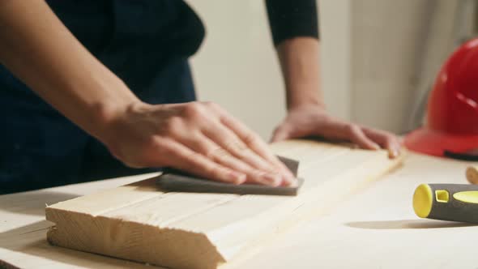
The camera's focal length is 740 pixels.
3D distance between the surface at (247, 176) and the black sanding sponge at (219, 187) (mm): 29
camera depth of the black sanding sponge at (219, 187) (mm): 633
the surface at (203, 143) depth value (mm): 652
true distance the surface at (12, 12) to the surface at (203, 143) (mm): 205
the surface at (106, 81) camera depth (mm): 673
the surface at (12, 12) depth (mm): 657
